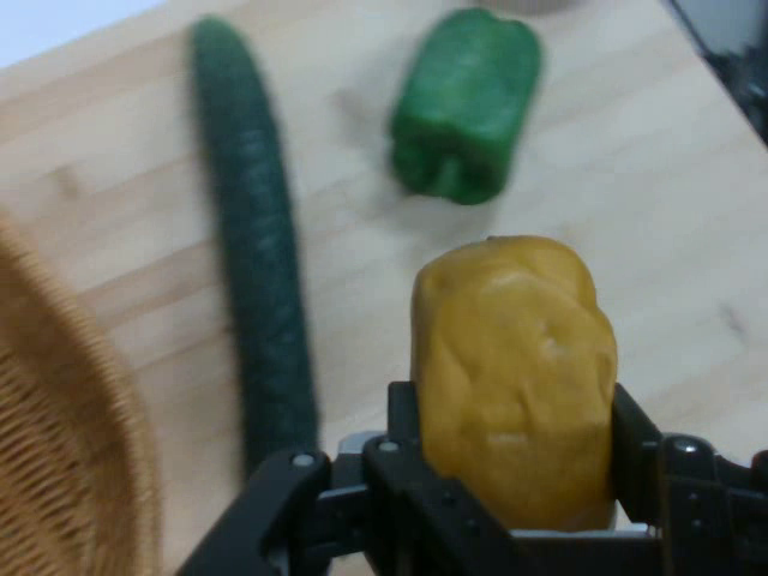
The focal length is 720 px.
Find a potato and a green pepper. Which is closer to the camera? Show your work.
Potato: at (514, 376), depth ≈ 15.0 cm
Green pepper: at (466, 101), depth ≈ 33.5 cm
Depths: 15.0 < 33.5
Closer: potato
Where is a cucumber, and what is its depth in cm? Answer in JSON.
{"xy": [255, 275], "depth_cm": 34.1}
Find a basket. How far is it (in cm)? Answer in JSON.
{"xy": [53, 456], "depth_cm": 33.4}
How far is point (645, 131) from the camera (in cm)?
39.6
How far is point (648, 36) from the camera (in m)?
0.41
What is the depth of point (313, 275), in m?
0.37
